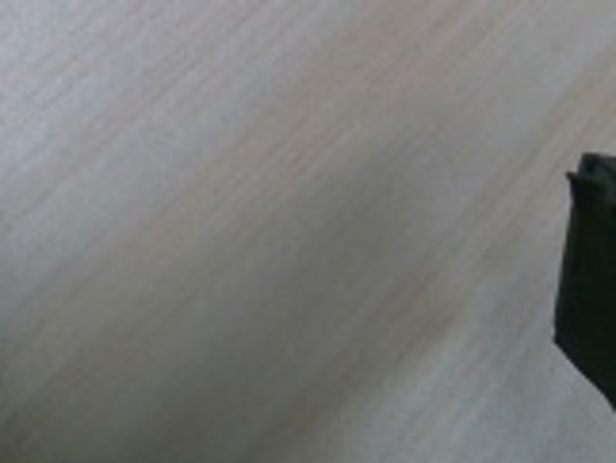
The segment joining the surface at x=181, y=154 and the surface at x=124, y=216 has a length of 1.1 cm.
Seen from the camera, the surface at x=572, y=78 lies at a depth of 13.2 cm.
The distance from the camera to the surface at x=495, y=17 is 12.9 cm.
